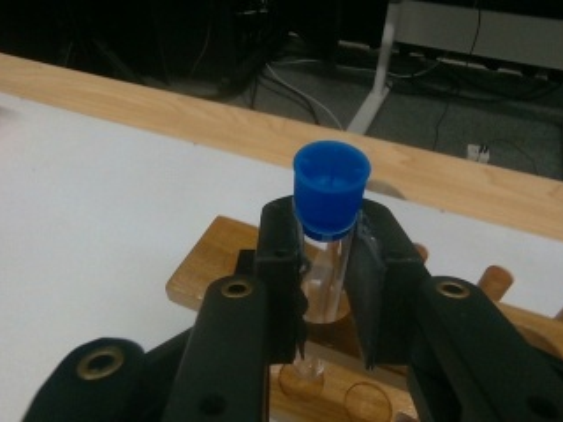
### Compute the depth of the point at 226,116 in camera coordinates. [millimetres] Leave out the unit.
389

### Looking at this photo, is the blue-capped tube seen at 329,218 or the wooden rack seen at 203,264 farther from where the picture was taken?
wooden rack

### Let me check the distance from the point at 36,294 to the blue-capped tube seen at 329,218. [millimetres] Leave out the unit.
210

